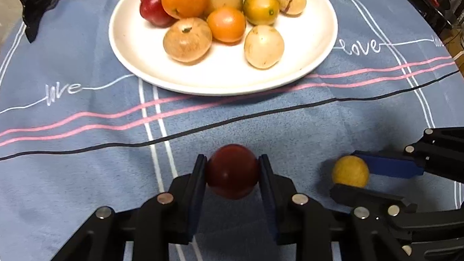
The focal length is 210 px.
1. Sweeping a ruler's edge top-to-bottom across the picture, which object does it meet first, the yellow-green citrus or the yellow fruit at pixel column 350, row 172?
the yellow-green citrus
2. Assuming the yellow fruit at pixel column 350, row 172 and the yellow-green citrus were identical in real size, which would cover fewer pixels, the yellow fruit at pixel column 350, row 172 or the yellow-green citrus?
the yellow-green citrus
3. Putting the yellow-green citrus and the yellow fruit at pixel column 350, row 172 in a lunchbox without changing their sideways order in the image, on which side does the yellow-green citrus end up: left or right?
left
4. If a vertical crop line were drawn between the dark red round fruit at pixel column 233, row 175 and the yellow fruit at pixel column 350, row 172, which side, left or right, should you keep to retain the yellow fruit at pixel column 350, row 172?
right
